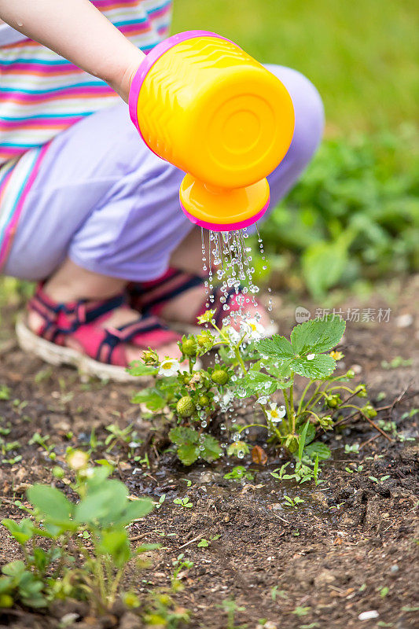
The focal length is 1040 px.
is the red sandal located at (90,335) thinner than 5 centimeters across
no
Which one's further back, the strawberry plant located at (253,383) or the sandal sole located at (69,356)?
sandal sole
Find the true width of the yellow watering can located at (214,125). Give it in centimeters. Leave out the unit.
13.7
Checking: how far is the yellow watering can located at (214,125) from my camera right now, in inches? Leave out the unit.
27.4
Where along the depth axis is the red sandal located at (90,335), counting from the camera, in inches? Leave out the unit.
38.5
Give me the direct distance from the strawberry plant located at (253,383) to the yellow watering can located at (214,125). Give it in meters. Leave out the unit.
0.191
